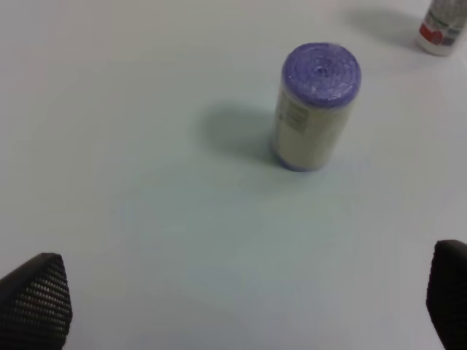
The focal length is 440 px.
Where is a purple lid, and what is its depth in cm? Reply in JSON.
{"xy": [322, 73], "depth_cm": 35.2}
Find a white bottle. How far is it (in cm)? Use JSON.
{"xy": [443, 25], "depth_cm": 48.4}
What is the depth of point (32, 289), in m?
0.101
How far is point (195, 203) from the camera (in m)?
0.421
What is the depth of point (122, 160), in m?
0.443
